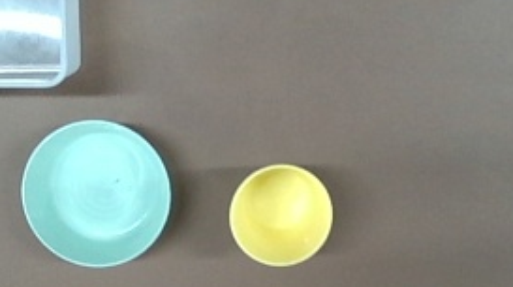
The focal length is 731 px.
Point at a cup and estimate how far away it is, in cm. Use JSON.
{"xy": [280, 214], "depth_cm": 61.3}
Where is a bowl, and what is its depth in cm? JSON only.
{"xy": [98, 194], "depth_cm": 62.6}
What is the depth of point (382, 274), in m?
0.636
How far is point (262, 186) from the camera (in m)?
0.603
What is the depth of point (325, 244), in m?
0.633
